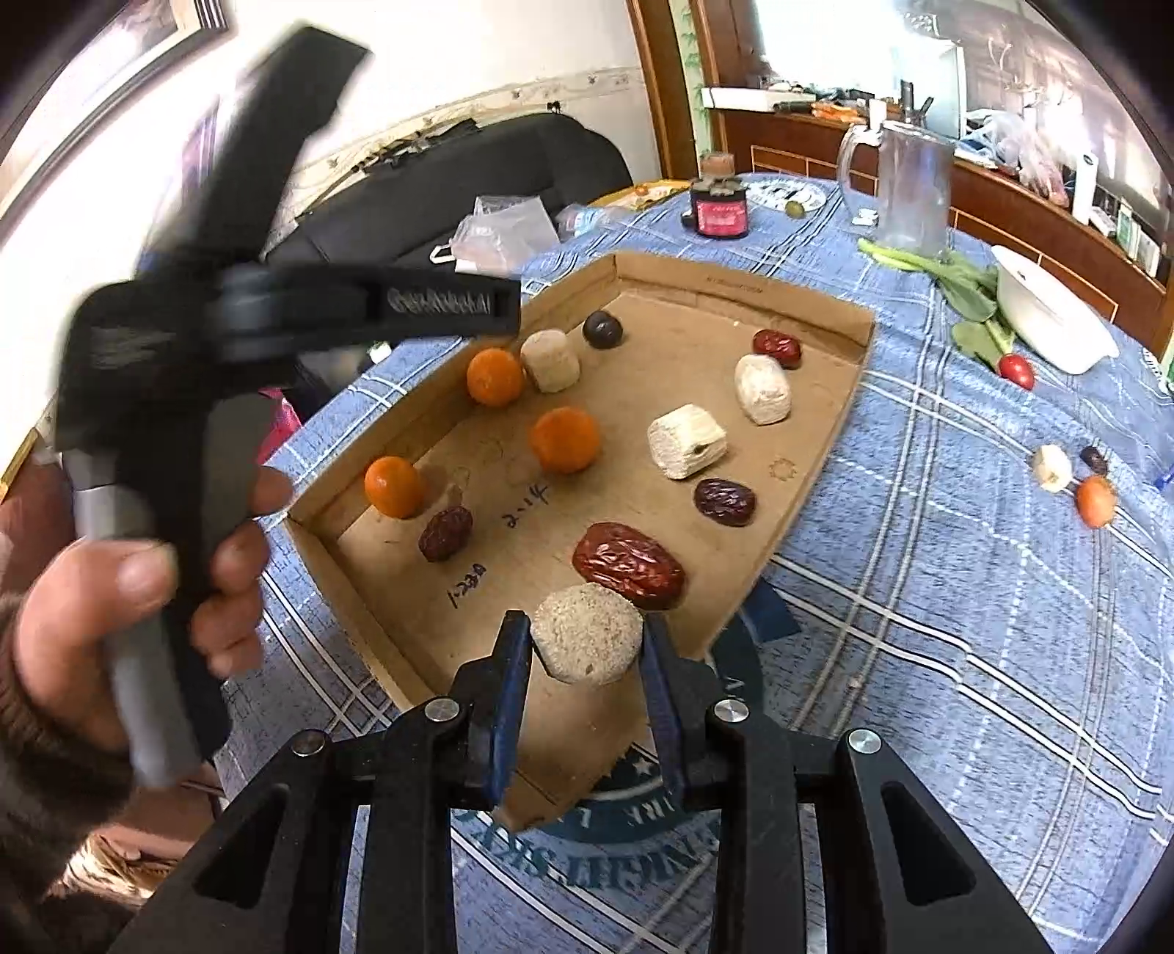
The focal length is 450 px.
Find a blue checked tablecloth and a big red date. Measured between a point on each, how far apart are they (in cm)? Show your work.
Blue checked tablecloth: at (954, 588), depth ≈ 14.7 cm
Big red date: at (629, 563), depth ≈ 16.7 cm
Gap across the image ≈ 15.0 cm
Depth gap = 16.7 - 14.7 = 2.0 cm
Total distance = √(gap across the image² + depth gap²) = √(15.0² + 2.0²) = 15.1 cm
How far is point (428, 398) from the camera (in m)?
0.26
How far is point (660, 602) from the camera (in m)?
0.17
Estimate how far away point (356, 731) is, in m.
0.17
